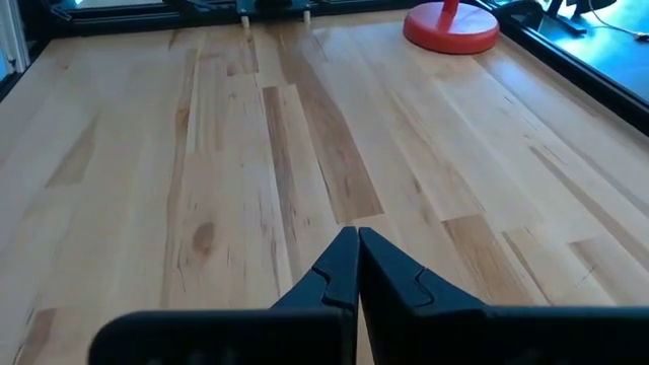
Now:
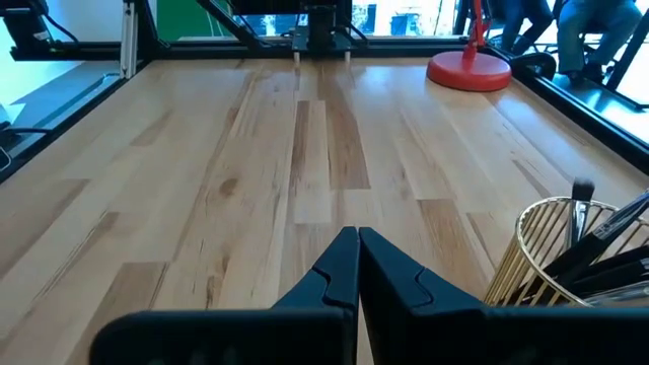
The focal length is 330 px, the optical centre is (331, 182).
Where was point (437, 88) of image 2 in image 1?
[420, 53]
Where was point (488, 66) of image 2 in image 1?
[473, 20]
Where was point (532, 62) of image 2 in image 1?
[518, 11]
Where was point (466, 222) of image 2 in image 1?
[506, 245]
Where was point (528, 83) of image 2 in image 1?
[515, 36]
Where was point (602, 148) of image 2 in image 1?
[614, 119]
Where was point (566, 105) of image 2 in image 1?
[563, 65]
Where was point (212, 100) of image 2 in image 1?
[150, 99]
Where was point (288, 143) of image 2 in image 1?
[266, 156]
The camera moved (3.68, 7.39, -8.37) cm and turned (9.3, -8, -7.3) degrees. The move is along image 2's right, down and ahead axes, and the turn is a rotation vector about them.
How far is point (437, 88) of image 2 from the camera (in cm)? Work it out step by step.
Same point in image 1: (420, 53)
Lens distortion: small
Corrected for the turn = (420, 53) rotated by (-9.3, 8, 7.3) degrees = (479, 122)
Shift in x = 479 − 437 = 42 px
Pixels from centre = 479 − 331 = 148 px
Depth = (focal length × move right − pixels from centre × move ahead) / shift = (330 × 3.68 − 148 × (-8.37)) / 42 = (1214.4 − (-1238.76)) / 42 = 2453.16 / 42 = 58.4 cm
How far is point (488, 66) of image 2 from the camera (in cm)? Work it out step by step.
Same point in image 1: (473, 20)
Lens distortion: small
Corrected for the turn = (473, 20) rotated by (-9.3, 8, 7.3) degrees = (537, 95)
Shift in x = 537 − 488 = 49 px
Pixels from centre = 537 − 331 = 206 px
Depth = (focal length × move right − pixels from centre × move ahead) / shift = (330 × 3.68 − 206 × (-8.37)) / 49 = (1214.4 − (-1724.22)) / 49 = 2938.62 / 49 = 60.0 cm
